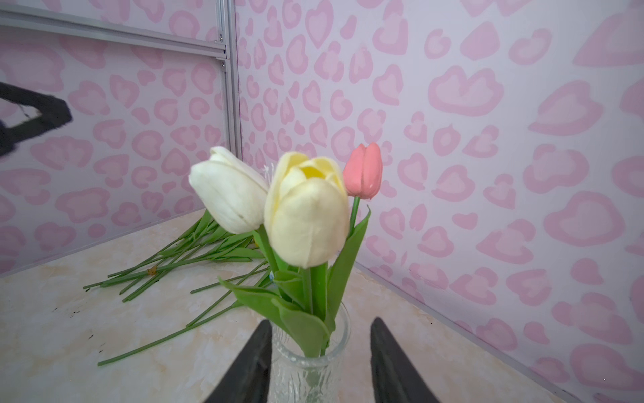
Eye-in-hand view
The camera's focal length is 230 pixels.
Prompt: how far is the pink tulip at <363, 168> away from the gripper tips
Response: Around 0.12 m, I'd say.

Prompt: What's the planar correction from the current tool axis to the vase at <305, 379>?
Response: It's 0.01 m left and 0.10 m down in the gripper's frame.

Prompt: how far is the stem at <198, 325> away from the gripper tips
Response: Around 0.37 m, I'd say.

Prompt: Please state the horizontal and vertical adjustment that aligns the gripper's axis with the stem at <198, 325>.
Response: To center the stem at <198, 325> on the tool axis, the gripper moves 0.20 m left and 0.25 m down.

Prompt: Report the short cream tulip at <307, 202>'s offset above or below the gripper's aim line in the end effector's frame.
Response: You'd move 0.05 m up.

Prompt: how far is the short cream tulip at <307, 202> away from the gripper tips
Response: Around 0.05 m, I'd say.

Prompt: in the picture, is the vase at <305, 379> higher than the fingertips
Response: No.

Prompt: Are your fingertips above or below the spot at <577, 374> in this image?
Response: The fingertips appear above the spot at <577, 374> in the image.

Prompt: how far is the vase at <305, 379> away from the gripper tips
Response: Around 0.10 m, I'd say.

